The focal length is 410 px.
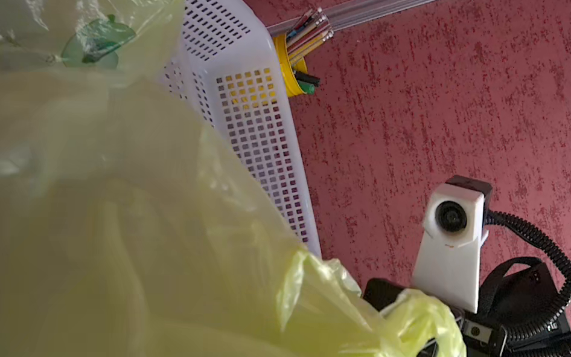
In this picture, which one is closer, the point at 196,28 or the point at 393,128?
the point at 196,28

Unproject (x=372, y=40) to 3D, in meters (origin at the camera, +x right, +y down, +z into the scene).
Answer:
(0.192, -0.274, 0.909)

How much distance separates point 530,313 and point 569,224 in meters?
0.566

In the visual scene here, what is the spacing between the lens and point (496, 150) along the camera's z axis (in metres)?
0.775

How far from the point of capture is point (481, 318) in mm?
247

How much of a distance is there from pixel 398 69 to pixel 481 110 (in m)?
0.196

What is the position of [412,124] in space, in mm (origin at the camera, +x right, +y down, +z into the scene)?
(269, -109, 850)

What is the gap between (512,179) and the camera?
0.754 m

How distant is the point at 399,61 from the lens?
34.61 inches

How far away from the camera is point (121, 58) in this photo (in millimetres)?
298

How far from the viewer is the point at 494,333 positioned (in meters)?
0.237

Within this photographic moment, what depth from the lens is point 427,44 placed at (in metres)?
0.861

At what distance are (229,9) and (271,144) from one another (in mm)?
170

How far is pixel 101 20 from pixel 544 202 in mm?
763

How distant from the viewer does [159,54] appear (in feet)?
1.084

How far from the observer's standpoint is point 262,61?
2.151ft

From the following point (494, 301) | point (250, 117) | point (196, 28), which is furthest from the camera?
point (250, 117)

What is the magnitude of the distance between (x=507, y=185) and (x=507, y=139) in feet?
0.286

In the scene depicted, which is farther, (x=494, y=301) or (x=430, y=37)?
(x=430, y=37)

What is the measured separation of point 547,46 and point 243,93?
0.603 meters

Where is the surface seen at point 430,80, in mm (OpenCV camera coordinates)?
(306, -195, 848)

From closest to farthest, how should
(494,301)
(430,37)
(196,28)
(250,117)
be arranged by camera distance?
1. (494,301)
2. (196,28)
3. (250,117)
4. (430,37)

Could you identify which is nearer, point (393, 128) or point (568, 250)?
point (568, 250)
